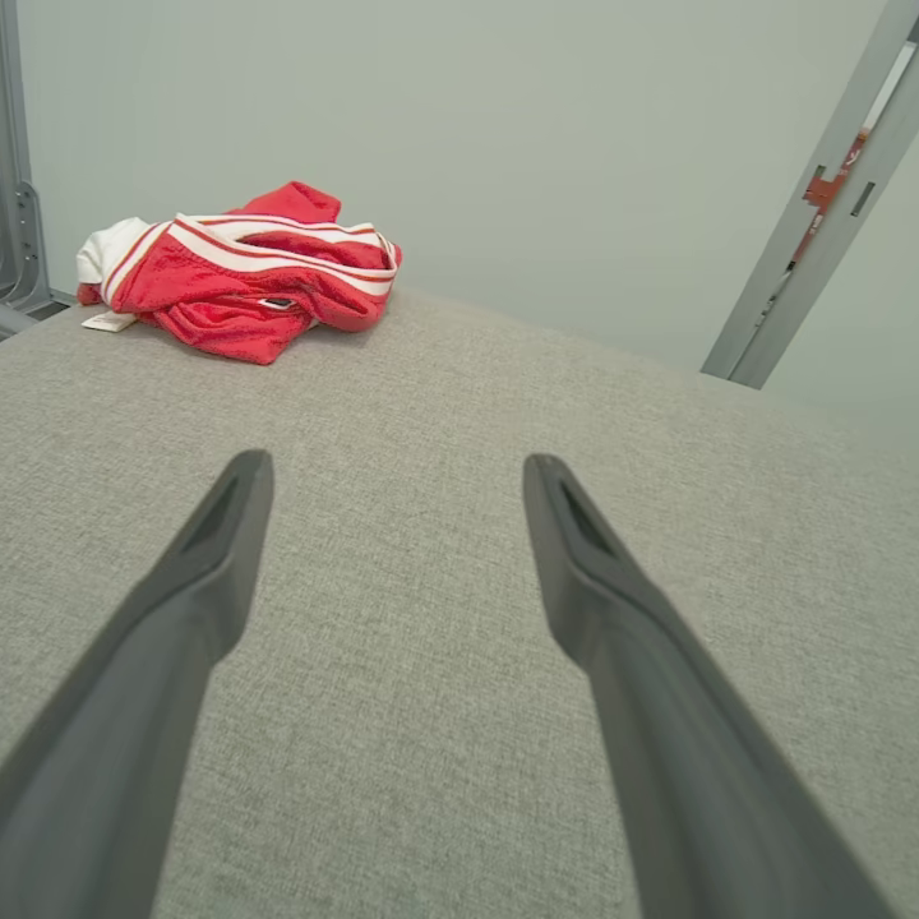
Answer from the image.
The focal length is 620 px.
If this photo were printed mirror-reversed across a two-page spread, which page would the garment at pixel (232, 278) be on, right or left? right
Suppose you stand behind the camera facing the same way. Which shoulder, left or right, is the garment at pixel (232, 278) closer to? left
